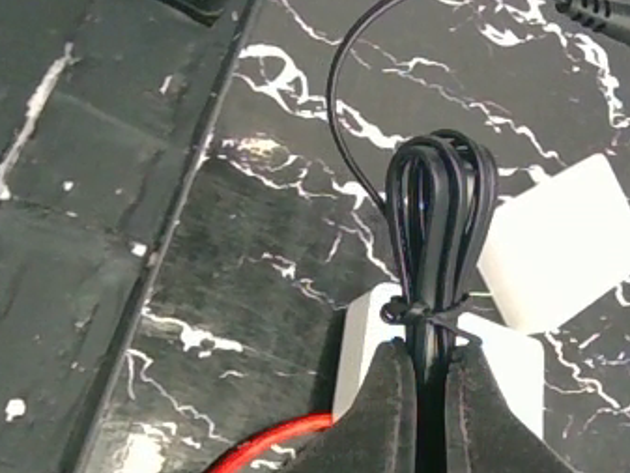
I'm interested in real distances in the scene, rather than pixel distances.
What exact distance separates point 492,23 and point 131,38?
0.21 m

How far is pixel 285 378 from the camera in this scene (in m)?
0.37

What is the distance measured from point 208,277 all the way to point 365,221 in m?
0.09

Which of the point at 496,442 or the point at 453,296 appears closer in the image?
the point at 496,442

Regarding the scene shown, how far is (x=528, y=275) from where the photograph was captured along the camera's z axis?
0.41 m

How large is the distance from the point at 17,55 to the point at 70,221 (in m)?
0.07

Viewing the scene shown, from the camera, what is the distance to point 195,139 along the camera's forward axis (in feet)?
1.24

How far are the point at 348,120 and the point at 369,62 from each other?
0.121ft

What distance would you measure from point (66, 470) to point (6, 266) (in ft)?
0.27

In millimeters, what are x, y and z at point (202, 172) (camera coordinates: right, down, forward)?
(-48, -28, 373)

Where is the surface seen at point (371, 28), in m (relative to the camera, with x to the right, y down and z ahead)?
(0.031, -0.110, 0.432)

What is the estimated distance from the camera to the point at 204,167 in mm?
374

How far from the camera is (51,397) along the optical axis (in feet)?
1.08

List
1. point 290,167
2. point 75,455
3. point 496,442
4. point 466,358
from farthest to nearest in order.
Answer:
point 290,167, point 75,455, point 466,358, point 496,442

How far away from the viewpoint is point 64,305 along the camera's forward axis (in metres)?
0.34

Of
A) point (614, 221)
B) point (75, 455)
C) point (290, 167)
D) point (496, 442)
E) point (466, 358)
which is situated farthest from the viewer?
point (614, 221)

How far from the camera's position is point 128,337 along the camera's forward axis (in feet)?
1.13

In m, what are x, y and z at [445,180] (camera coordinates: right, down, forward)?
(0.021, -0.009, 0.128)

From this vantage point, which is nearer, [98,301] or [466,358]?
[466,358]

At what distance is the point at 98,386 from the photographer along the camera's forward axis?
0.34 metres

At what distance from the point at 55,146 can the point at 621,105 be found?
0.34 meters

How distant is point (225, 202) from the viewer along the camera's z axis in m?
0.37

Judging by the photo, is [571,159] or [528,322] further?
[571,159]
